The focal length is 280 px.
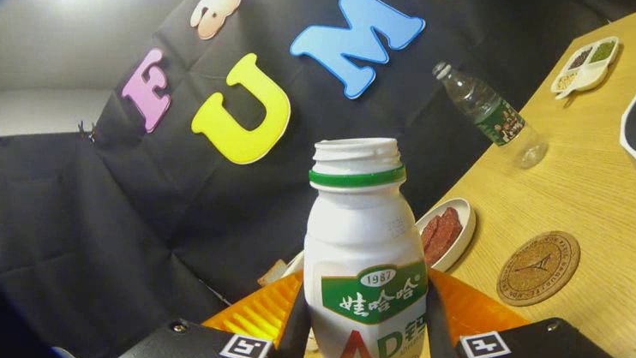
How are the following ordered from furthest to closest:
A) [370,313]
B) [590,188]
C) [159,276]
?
[159,276] → [590,188] → [370,313]

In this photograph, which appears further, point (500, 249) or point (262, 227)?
point (262, 227)

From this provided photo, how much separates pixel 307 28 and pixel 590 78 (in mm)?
765

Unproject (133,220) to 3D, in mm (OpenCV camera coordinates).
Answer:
(-688, 185, 858)

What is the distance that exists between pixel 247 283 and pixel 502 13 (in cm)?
128.4

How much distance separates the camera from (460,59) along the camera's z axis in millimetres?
638

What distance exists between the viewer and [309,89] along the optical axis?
76.1 centimetres

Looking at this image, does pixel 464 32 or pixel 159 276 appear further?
pixel 159 276

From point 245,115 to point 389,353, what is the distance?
819 mm

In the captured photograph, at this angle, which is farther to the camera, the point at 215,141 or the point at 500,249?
the point at 215,141

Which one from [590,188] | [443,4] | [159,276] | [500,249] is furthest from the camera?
[159,276]

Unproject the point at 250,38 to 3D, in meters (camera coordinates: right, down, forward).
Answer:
(-0.241, -0.509, 0.792)

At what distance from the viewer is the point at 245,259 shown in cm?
85.1

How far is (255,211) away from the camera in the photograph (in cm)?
83.1

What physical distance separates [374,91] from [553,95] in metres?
0.476

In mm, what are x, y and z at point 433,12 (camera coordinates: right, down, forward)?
(315, -560, 632)

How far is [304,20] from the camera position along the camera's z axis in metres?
0.739

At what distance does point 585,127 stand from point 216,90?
96.4 cm

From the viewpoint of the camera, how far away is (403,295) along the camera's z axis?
9.8 centimetres

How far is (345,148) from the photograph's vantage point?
95 millimetres

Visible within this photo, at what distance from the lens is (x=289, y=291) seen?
4.64 inches

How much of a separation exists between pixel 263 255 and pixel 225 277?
0.191 m

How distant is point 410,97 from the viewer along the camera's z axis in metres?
0.693
